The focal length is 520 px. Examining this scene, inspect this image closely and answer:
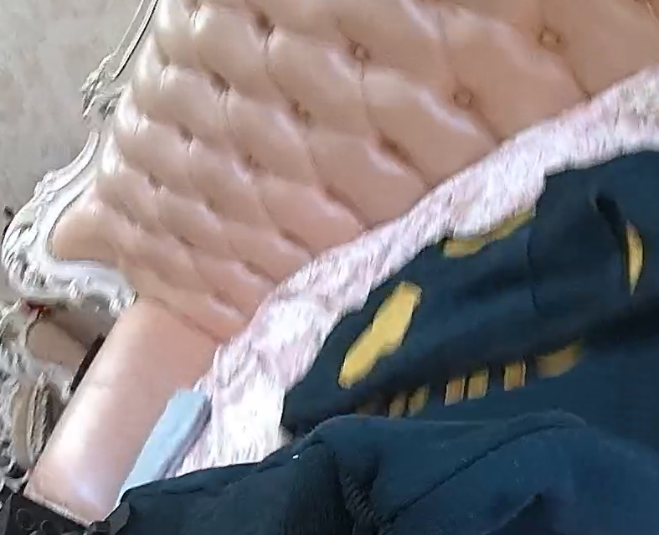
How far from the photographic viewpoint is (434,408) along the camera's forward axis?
1.068 feet

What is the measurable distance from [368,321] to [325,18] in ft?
1.47

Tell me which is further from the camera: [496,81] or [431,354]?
[496,81]

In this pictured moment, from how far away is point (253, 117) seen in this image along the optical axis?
2.650ft

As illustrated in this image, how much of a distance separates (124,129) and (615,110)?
0.88m

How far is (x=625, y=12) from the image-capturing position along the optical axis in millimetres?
494

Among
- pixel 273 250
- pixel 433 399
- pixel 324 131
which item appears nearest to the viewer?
pixel 433 399

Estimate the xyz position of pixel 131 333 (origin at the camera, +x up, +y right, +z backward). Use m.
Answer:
(-0.128, -0.448, -1.105)

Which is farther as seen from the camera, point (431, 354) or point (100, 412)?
point (100, 412)

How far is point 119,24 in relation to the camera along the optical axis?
3.371 ft

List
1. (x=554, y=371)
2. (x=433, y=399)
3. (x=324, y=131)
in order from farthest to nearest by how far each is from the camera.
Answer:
(x=324, y=131) → (x=433, y=399) → (x=554, y=371)

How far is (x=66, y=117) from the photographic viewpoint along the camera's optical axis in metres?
1.24

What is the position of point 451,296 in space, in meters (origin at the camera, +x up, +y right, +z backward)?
(-0.020, 0.088, -0.369)

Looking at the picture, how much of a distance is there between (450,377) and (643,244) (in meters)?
0.15

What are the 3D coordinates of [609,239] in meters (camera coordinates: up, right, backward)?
(0.024, 0.165, -0.280)

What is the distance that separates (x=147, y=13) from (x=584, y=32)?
82.7 cm

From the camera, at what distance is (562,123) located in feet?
1.73

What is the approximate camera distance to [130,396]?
101.7 centimetres

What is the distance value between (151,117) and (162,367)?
0.53 metres

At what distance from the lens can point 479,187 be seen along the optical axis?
56.4 cm

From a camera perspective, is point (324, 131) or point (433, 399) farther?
point (324, 131)

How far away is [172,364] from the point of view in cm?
109.3

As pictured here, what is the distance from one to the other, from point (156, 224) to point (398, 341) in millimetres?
797
